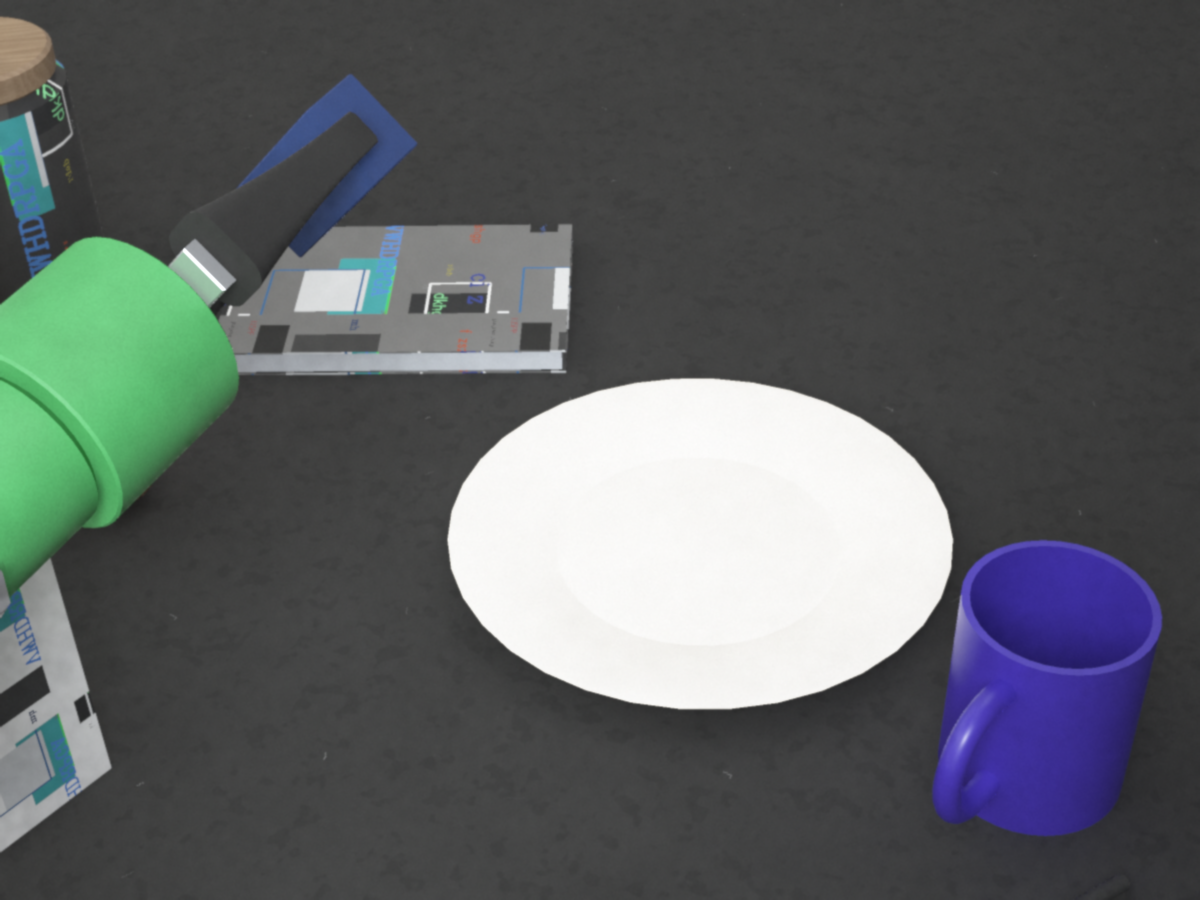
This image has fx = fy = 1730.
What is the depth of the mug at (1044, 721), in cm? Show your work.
True span ≈ 10.8 cm
Endpoints: (1028, 834), (1070, 543)
Apparent span = sqrt((1070 - 1028)^2 + (834 - 543)^2) = 294 px
Depth = focal length * true span / apparent span = 1730 * 10.8 / 294 = 63.6 cm
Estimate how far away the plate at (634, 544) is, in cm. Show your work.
True span ≈ 21.6 cm
Endpoints: (449, 544), (951, 544)
Apparent span = 951 - 449 = 502 px
Depth = focal length * true span / apparent span = 1730 * 21.6 / 502 = 74.4 cm
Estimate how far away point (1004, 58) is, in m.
1.145
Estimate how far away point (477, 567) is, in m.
0.738
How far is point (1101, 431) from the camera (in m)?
0.826
